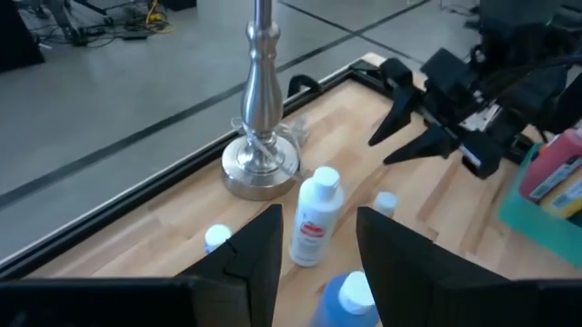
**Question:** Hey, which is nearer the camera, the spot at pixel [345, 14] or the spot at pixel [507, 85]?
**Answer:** The spot at pixel [507, 85] is in front.

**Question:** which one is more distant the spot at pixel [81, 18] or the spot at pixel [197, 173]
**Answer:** My answer is the spot at pixel [81, 18].

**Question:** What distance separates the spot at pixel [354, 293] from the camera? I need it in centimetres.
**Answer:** 22.2 cm, roughly.

